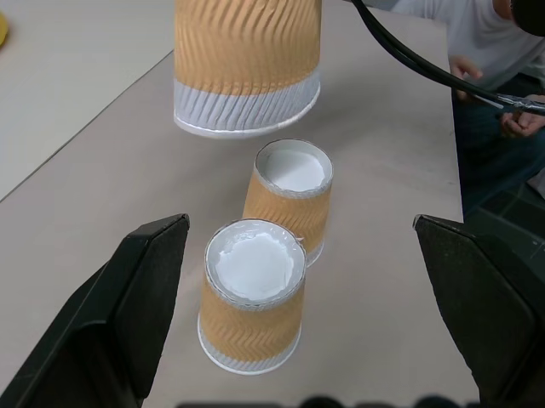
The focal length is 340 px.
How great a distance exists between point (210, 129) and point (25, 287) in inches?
7.70

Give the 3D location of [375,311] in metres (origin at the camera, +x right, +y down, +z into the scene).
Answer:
(0.074, 0.077, 0.241)

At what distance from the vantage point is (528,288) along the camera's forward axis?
2.47 inches

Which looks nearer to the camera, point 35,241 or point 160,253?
point 160,253

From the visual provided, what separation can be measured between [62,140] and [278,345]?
0.298 meters

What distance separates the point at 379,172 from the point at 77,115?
33.0 centimetres

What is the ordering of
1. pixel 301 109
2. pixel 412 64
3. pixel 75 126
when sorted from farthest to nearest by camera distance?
1. pixel 75 126
2. pixel 412 64
3. pixel 301 109

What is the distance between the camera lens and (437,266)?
0.296ft

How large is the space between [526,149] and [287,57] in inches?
38.81

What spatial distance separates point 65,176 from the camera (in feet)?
1.006

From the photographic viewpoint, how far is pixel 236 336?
7.11 inches

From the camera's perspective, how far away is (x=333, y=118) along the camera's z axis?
395 millimetres

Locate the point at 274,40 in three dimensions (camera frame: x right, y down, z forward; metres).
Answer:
(0.001, -0.064, 0.130)

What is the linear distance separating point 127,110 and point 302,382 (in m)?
0.331

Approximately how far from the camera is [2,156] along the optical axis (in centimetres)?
31.6

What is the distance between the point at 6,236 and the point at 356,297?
0.908ft

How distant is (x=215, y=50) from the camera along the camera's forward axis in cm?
13.2

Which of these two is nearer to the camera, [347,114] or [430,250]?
[430,250]

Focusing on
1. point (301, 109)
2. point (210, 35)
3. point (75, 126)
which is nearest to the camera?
point (210, 35)

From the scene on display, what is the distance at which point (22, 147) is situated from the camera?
1.070ft

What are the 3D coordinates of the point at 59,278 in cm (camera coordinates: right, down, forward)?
(-15.6, 5.4, 24.3)

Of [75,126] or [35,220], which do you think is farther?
[75,126]

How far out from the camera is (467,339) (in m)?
0.077
